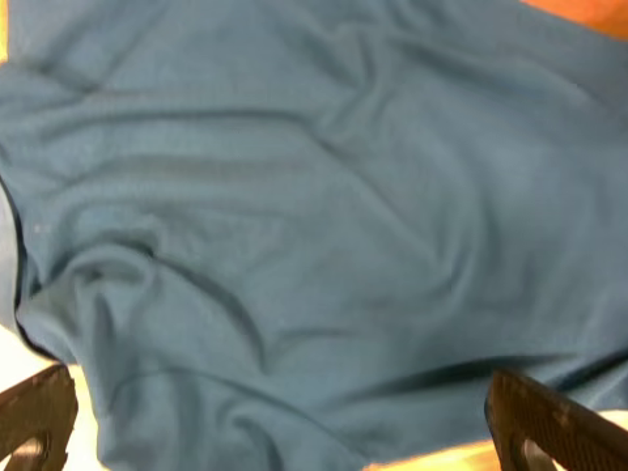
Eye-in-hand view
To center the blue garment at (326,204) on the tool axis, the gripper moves 3.3 centimeters to the right and 5.4 centimeters down.
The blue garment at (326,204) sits 25.0 centimeters from the gripper's fingertips.
